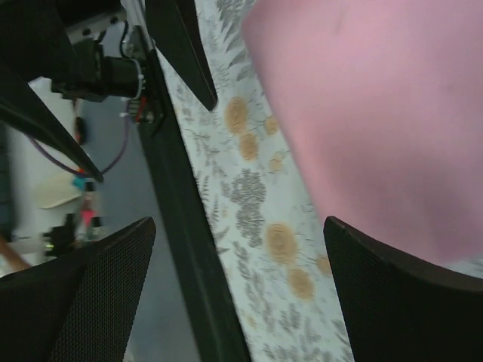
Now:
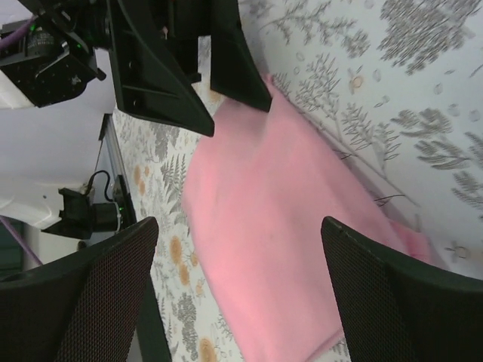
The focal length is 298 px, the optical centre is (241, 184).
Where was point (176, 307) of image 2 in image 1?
[230, 187]
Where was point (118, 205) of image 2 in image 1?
[139, 64]
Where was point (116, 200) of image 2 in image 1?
[135, 58]
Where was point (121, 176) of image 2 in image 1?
[139, 27]
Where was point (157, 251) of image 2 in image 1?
[201, 120]
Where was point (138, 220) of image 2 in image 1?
[169, 83]
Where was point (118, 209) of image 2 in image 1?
[140, 68]
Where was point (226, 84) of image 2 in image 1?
out of view
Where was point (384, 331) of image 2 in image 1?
on the gripper
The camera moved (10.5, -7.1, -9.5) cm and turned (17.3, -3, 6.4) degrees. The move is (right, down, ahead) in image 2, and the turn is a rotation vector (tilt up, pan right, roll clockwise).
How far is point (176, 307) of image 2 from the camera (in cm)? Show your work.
Same point in image 1: (230, 187)
Lens distortion: small
Without the rotation = (230, 187) rotated by (-17.3, 3, -6.4) degrees = (251, 280)
Parallax in x = 251 − 176 = 75 px
Pixels from centre = 251 − 241 = 10 px
Depth = (focal length × move right − pixels from centre × move ahead) / parallax = (298 × 10.5 − 10 × (-9.5)) / 75 = (3129 − (-95)) / 75 = 3224 / 75 = 43.0 cm
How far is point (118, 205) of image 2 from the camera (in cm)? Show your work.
Same point in image 1: (139, 64)
Lens distortion: small
Without the rotation = (139, 64) rotated by (-17.3, 3, -6.4) degrees = (155, 171)
Parallax in x = 155 − 118 = 37 px
Pixels from centre = 155 − 241 = -86 px
Depth = (focal length × move right − pixels from centre × move ahead) / parallax = (298 × 10.5 − (-86) × (-9.5)) / 37 = (3129 − 817) / 37 = 2312 / 37 = 62.5 cm
